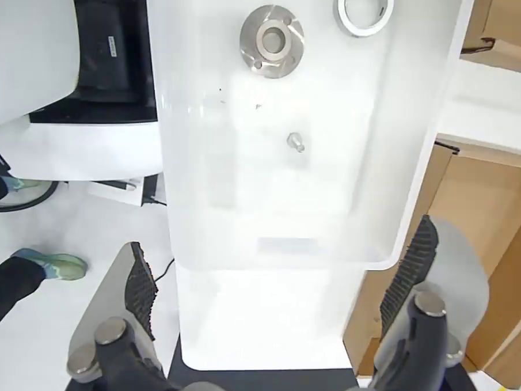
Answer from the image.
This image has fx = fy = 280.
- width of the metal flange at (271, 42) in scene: 56 mm
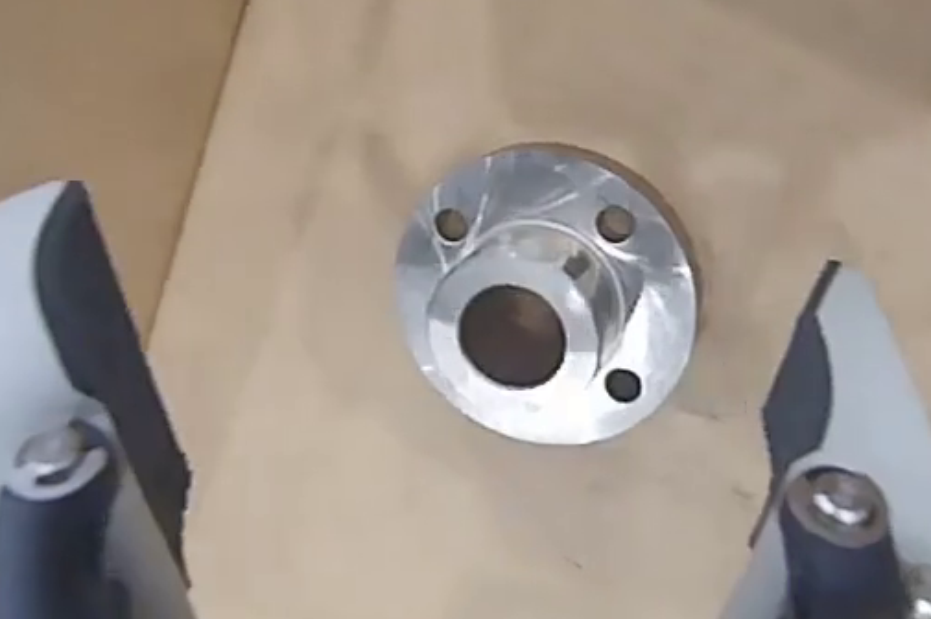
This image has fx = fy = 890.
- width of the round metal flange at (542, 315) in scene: 55 mm
